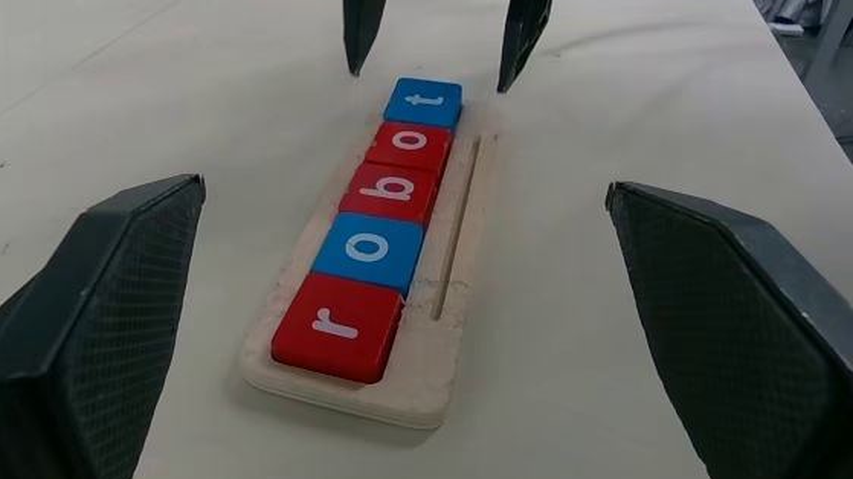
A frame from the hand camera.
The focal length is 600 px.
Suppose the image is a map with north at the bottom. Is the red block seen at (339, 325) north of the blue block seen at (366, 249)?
Yes
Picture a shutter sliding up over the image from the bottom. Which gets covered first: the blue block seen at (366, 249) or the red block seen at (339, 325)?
The red block
